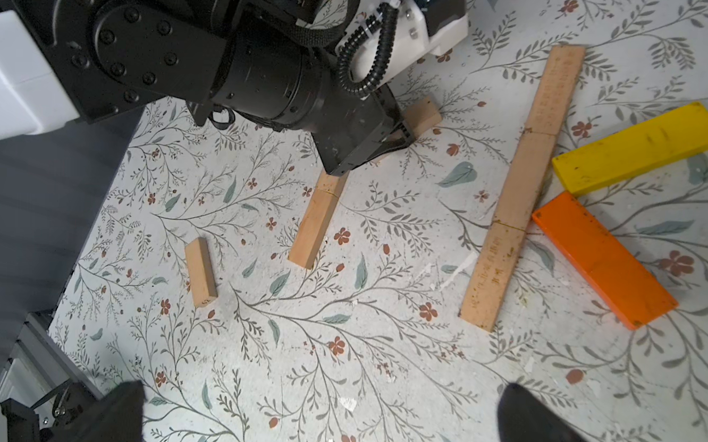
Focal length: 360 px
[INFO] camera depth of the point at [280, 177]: 0.42 meters
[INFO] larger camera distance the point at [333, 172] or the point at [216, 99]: the point at [333, 172]
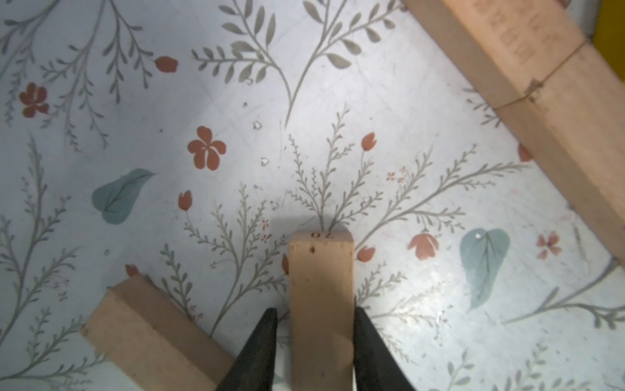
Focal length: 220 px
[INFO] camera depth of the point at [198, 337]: 0.10 meters
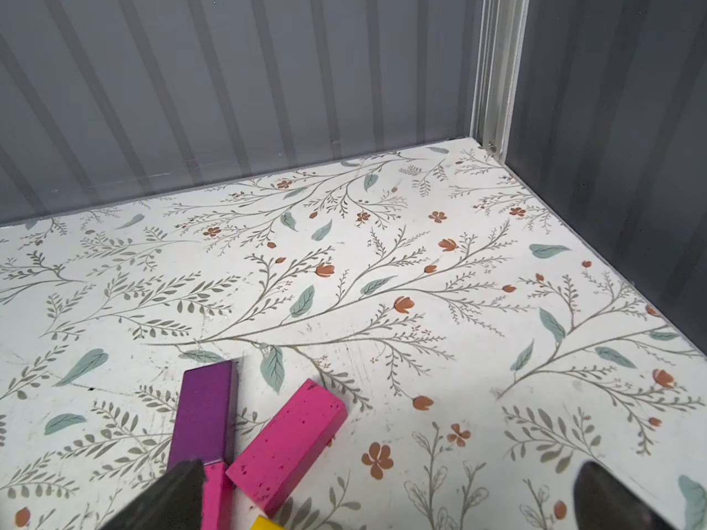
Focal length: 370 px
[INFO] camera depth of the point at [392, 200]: 0.38 meters
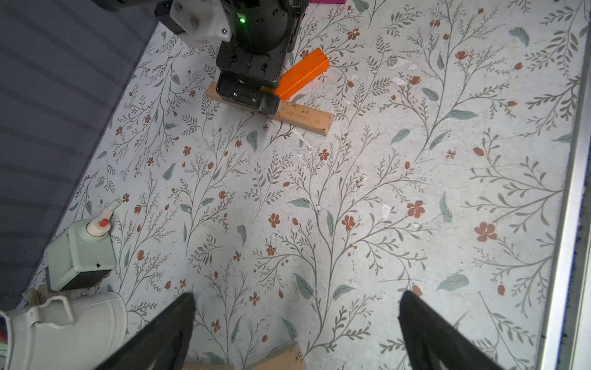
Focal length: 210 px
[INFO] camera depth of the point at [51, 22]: 0.36 meters
